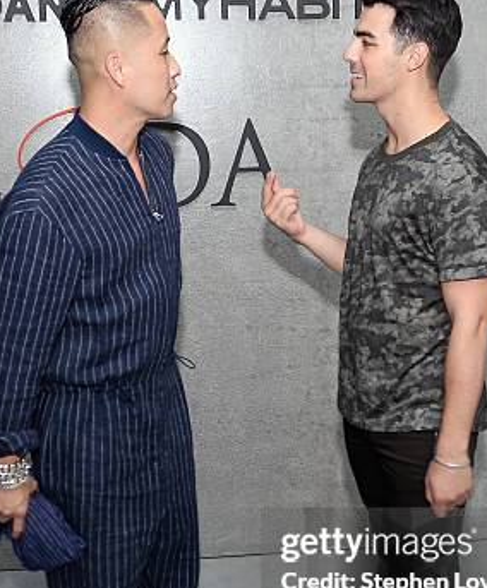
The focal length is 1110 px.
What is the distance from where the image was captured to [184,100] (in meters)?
3.30

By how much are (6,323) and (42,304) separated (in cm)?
7

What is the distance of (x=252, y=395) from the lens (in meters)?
3.46

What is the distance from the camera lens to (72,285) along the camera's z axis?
200 centimetres

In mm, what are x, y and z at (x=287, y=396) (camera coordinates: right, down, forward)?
(138, 324, 3470)

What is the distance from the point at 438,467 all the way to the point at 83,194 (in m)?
0.82

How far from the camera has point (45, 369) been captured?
2.06m

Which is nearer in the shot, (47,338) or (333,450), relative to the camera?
(47,338)

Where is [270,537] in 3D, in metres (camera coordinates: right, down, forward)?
(0.09, 0.79, 3.56)

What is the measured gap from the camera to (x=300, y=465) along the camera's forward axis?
3520mm

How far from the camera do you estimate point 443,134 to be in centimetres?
204

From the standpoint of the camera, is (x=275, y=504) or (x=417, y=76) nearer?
(x=417, y=76)

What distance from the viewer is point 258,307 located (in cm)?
341

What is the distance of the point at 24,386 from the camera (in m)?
2.00

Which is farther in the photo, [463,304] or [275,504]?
[275,504]

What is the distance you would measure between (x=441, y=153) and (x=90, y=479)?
91cm

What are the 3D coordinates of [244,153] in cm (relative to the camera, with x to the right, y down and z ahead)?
(0, -42, 333)

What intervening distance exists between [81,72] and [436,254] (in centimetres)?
77

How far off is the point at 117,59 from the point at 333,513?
191 centimetres

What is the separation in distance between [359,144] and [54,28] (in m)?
0.94

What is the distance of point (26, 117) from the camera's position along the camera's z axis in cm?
324
